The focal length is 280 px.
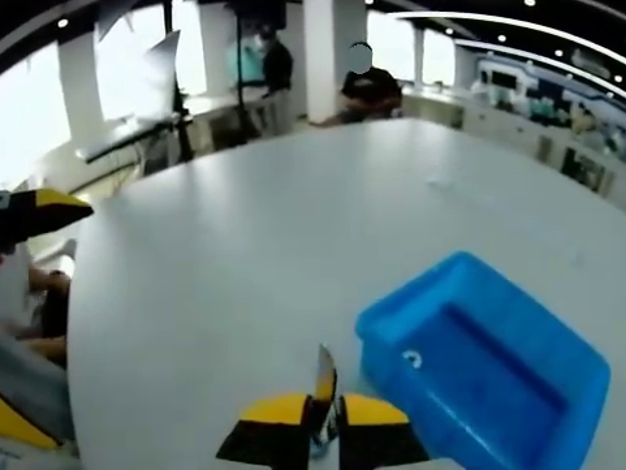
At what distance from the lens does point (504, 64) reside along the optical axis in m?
3.484

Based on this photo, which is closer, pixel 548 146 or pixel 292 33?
pixel 548 146

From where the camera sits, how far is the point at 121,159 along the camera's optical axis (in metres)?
3.199

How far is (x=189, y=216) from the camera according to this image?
38.9cm

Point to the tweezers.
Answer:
(323, 379)

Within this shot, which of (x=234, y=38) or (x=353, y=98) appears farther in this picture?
(x=353, y=98)

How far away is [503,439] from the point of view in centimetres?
11.6

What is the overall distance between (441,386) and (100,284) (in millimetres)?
380

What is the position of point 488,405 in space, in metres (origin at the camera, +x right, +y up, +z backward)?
(0.126, -0.120, -0.140)

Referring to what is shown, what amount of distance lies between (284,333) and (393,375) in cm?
10.2

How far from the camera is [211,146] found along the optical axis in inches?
98.93

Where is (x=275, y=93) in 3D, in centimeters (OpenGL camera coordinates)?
(-33.3, 123.8, -216.8)

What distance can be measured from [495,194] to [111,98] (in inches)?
152.23

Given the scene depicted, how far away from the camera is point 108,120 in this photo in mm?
2662

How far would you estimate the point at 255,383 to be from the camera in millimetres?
177

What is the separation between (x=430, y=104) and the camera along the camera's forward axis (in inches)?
112.21

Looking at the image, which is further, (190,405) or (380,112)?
(380,112)

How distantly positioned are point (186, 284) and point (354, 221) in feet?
0.708
